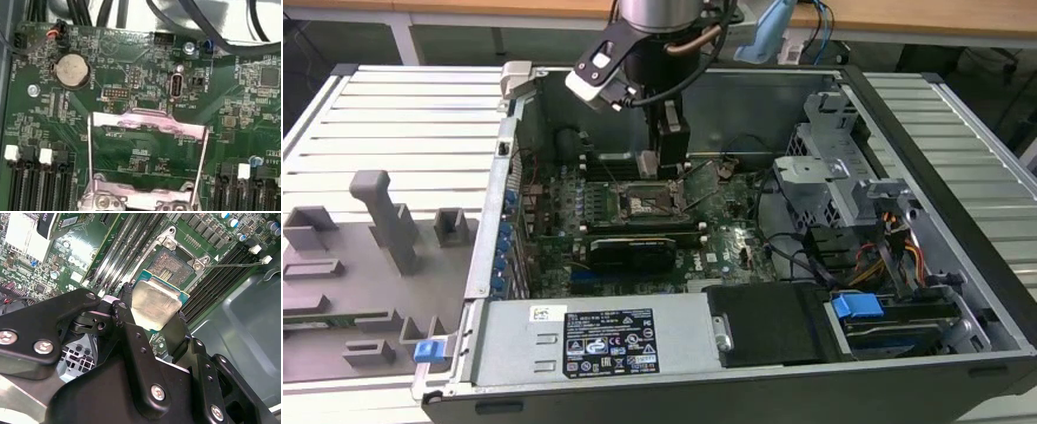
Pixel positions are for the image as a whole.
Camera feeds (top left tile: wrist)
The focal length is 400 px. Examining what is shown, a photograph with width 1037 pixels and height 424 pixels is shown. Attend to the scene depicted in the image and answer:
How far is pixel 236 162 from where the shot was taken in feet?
0.798

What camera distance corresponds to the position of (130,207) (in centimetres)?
23.8

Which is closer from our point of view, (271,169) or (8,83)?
(271,169)

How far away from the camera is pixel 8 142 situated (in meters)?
0.251

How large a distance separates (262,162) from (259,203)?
0.025m

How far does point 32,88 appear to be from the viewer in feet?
0.836

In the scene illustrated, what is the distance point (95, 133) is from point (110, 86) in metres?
0.030

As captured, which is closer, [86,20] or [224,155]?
[224,155]

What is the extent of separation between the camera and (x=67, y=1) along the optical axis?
27.5 cm

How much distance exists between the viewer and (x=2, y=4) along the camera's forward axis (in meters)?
0.246

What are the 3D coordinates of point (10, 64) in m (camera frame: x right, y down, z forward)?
(-0.082, -0.026, 0.260)

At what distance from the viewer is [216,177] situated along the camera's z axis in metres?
0.241

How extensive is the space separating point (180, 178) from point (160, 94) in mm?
53

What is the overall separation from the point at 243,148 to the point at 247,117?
0.064ft

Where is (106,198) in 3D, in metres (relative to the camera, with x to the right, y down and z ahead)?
(-0.021, 0.056, 0.240)

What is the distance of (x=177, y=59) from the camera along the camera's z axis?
10.02 inches

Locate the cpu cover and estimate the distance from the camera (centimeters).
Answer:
[146,121], 24.9 centimeters
